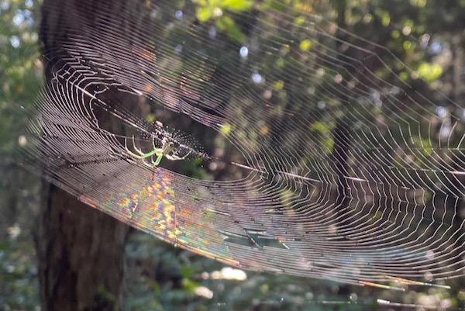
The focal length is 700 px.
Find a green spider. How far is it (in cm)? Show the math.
Location: (157, 153)
Edges: (128, 153), (191, 151)
Span in pixels = √((191 − 128)² + (153 − 151)²) = 63 px
Physical span ≈ 2.8 cm
Depth = focal length × physical span ÷ span in pixels = 700 × 2.8 ÷ 63 = 31.1 cm
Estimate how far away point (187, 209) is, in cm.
30.1
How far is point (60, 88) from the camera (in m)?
0.30
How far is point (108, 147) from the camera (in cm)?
29.9
